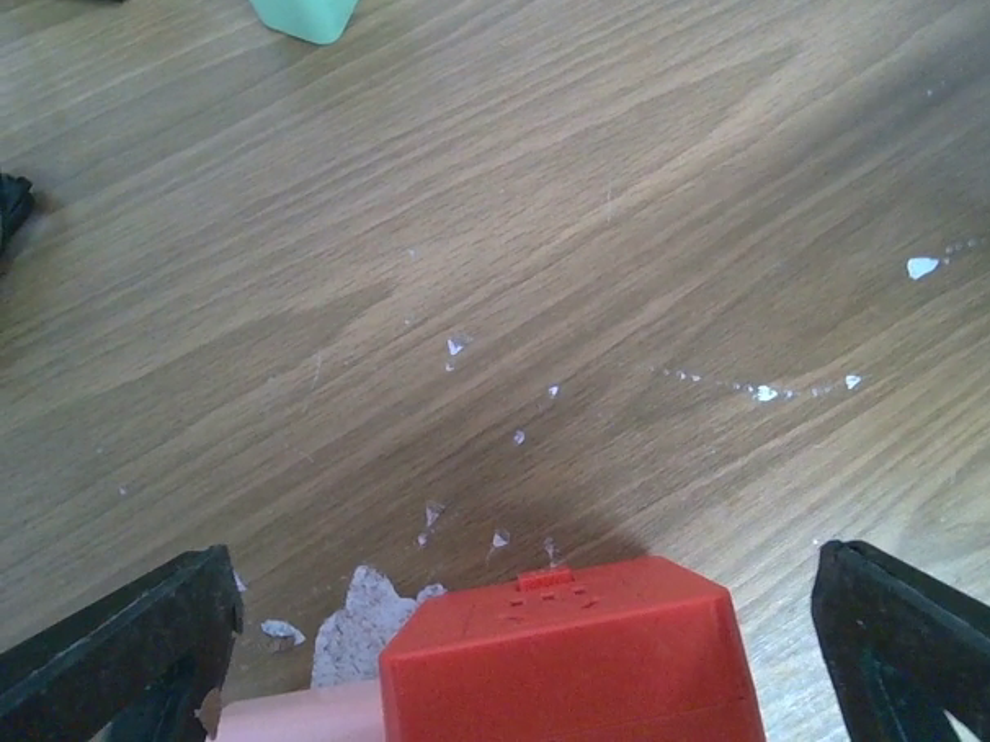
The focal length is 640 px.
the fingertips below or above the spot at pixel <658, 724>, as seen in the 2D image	above
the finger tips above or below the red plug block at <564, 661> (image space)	above
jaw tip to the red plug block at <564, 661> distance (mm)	15
